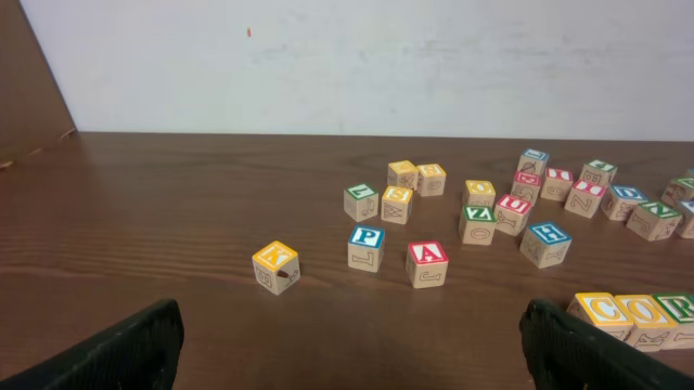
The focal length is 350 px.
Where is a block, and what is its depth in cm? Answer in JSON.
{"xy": [275, 259], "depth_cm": 31.0}
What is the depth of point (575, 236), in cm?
38.0
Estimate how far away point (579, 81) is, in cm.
55.4
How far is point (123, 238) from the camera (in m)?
0.384
